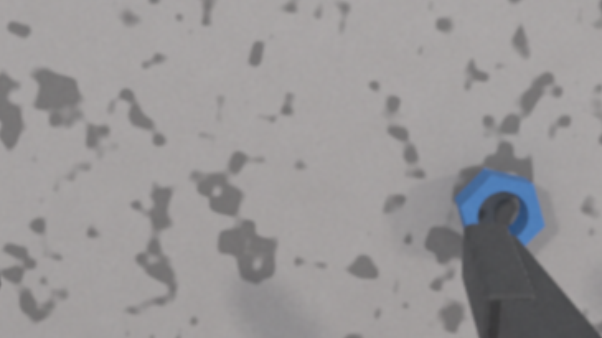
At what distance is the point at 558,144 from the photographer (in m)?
0.18

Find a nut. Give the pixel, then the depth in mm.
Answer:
(502, 182), 174 mm

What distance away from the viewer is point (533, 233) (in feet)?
0.58

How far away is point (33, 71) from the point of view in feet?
0.59

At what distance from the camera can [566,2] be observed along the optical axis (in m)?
0.17

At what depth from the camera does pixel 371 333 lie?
190mm

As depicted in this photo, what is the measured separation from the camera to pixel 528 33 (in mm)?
177

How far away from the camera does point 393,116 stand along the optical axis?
181mm

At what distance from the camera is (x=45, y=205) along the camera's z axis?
0.611ft
